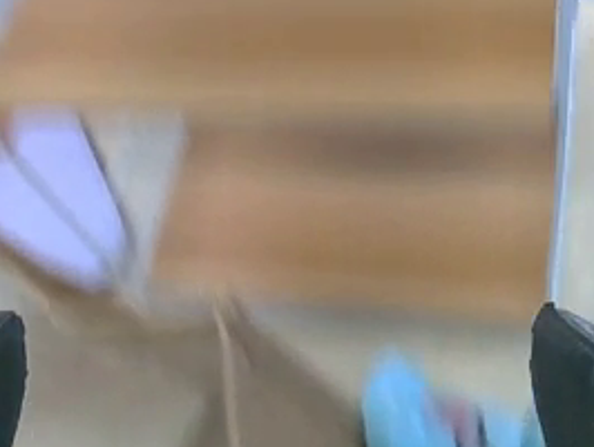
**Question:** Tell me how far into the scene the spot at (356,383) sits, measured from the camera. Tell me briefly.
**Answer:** 58.8 centimetres or so.

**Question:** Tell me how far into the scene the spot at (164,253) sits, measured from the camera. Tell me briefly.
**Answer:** 66.0 centimetres or so.

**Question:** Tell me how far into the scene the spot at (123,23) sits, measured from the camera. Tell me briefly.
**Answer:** 44.8 centimetres or so.

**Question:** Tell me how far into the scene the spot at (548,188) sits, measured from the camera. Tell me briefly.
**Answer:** 61.0 centimetres or so.

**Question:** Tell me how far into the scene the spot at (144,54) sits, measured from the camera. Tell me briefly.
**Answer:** 43.3 centimetres or so.

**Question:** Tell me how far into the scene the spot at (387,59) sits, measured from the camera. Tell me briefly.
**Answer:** 39.2 centimetres or so.

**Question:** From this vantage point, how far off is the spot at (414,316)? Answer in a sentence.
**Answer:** It's about 59.8 centimetres away.

